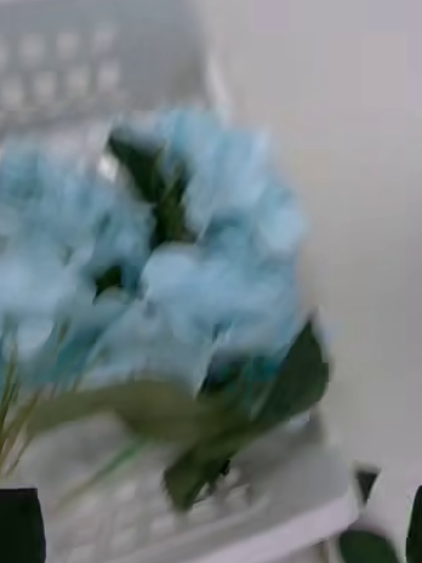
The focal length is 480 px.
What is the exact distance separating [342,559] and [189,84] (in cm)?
40.4

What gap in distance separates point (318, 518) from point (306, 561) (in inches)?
5.50

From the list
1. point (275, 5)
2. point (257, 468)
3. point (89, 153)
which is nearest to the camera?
point (257, 468)

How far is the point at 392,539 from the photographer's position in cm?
37.2

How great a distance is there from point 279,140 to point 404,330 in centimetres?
19.6

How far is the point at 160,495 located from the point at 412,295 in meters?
0.259

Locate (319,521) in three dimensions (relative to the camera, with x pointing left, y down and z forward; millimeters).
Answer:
(-58, 128, 254)

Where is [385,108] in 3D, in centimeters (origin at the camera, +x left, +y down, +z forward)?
(-16.1, -16.0, 42.8)

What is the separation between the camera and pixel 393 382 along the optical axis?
391 mm

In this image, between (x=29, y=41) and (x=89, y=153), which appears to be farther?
(x=89, y=153)

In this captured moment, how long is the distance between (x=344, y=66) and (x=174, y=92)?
0.162 m

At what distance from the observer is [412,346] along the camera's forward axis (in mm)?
397

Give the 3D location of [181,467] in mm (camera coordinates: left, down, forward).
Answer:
(21, 130, 338)

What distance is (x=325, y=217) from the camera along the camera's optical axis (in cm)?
40.6

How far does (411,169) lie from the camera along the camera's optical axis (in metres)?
0.422

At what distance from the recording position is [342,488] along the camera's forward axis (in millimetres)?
259

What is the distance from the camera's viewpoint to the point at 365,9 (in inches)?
17.39

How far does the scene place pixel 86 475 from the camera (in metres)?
0.343

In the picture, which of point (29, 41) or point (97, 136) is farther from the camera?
point (97, 136)

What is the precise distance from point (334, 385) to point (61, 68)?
33.1cm

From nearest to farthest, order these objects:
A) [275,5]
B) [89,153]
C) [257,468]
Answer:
[257,468] → [89,153] → [275,5]

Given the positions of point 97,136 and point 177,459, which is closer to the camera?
point 177,459

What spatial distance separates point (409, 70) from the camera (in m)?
0.437
